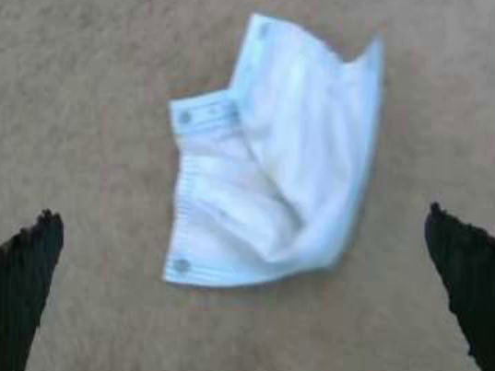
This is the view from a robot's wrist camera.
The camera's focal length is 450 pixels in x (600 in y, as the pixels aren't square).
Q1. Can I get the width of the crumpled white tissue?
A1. 3.8 inches

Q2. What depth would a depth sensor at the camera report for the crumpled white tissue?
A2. 8.8 inches

